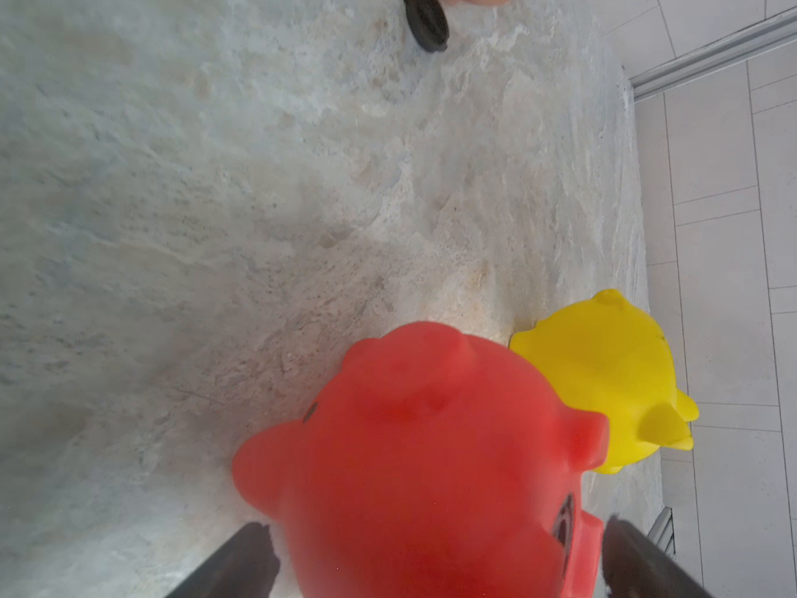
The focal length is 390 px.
Prompt: If the goal is alignment with the yellow piggy bank @ column 596, row 348, is the correct sideways move for the gripper right or left?
Response: right

Prompt: If the red piggy bank @ column 416, row 485 were pushed to the yellow piggy bank @ column 596, row 348, would it move closer to the viewer or farther from the viewer?
Response: farther

Prompt: If the yellow piggy bank @ column 596, row 348 stays put, which way does the red piggy bank @ column 416, row 485 go to reach it, right or left?
Response: right

Prompt: To put the yellow piggy bank @ column 596, row 348 at the red piggy bank @ column 416, row 485, which way in the frame must it move? Answer with up or down.
Response: down

